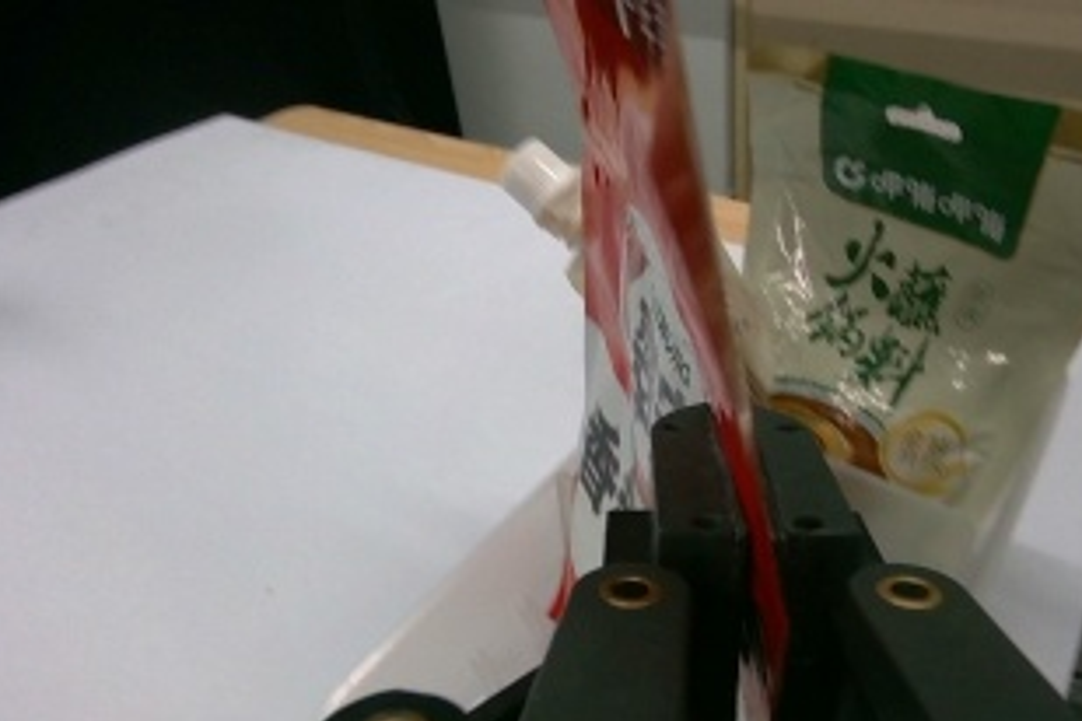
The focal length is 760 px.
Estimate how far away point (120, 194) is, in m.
0.61
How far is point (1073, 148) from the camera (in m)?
0.20
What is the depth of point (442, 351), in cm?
42.1
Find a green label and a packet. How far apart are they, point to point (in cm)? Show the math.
Green label: at (933, 145), depth ~ 22.8 cm
Packet: at (943, 194), depth ~ 23.7 cm
Offset in the image plane ~ 1.4 cm
Depth offset = 23.7 - 22.8 = 0.9 cm
Distance = sqrt(offset in the image plane**2 + depth offset**2) = sqrt(1.4**2 + 0.9**2) = 1.7 cm
